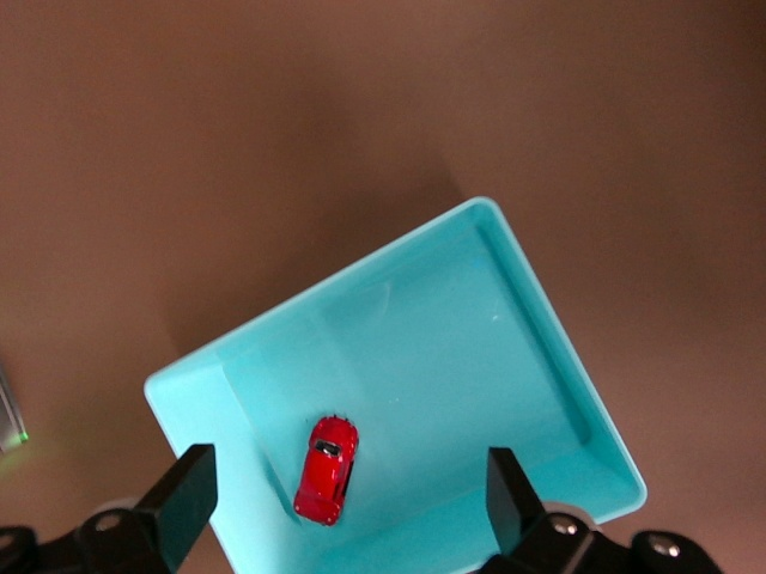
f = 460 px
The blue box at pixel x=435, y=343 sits 28.1 cm from the gripper's fingertips.
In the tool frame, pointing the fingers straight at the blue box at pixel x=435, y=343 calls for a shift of 6.0 cm right and 2.4 cm down.
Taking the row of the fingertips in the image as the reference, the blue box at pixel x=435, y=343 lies above it.
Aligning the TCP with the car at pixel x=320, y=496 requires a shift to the left.
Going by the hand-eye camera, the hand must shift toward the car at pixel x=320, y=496 down.
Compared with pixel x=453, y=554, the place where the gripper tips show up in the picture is higher.
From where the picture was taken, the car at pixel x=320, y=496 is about 42.9 cm away.
